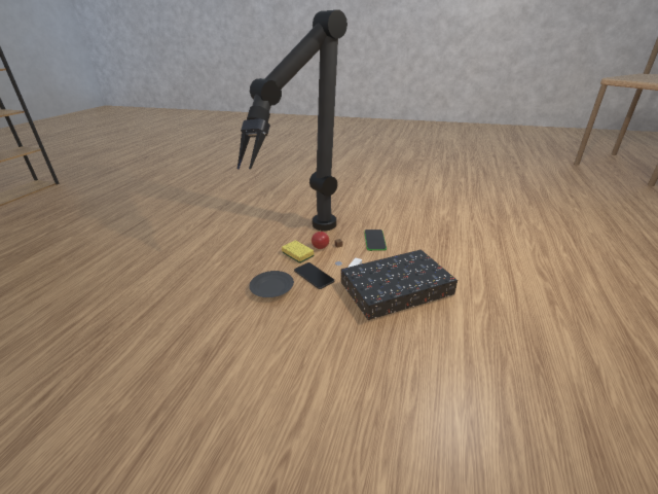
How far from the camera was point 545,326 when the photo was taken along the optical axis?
97.0 cm

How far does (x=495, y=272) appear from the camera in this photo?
1190mm

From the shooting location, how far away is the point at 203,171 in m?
2.101

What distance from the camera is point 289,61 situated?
115.1 centimetres

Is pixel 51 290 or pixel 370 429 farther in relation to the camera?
pixel 51 290

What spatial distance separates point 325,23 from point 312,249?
2.374 feet

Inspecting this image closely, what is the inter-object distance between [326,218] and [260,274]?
40.2 centimetres

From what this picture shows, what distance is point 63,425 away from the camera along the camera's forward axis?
74.7cm

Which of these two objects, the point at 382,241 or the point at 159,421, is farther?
the point at 382,241

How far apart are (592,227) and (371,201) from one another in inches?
35.77

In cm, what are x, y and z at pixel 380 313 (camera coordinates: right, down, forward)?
(14.6, 18.7, 100.7)

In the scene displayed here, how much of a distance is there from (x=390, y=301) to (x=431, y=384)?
0.250 meters

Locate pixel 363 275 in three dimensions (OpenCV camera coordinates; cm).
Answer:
(10.5, 8.6, 109.2)

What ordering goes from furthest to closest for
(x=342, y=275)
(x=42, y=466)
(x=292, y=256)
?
(x=292, y=256)
(x=342, y=275)
(x=42, y=466)

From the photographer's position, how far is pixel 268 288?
3.695 ft

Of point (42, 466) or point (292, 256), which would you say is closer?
point (42, 466)

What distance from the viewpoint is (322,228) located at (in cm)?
144.4

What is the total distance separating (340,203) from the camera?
168.3cm

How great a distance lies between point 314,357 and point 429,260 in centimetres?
50.3

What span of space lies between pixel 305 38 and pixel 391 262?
764 millimetres

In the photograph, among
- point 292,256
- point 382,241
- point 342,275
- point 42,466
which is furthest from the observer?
point 382,241

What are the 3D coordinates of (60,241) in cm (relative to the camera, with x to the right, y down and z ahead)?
(-106.4, -2.2, 141.4)

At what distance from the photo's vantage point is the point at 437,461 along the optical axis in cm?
67.3
